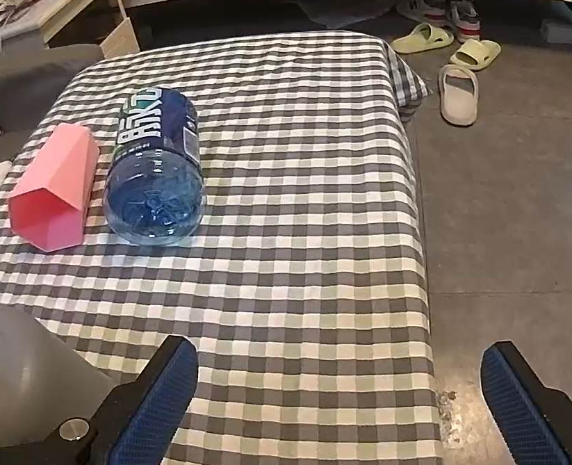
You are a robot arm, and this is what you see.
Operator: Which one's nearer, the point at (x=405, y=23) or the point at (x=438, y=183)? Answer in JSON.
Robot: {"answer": "point at (x=438, y=183)"}
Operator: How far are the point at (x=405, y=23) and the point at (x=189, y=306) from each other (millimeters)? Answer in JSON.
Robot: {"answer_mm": 1602}
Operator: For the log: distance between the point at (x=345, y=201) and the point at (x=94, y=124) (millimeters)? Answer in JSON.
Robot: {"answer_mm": 282}
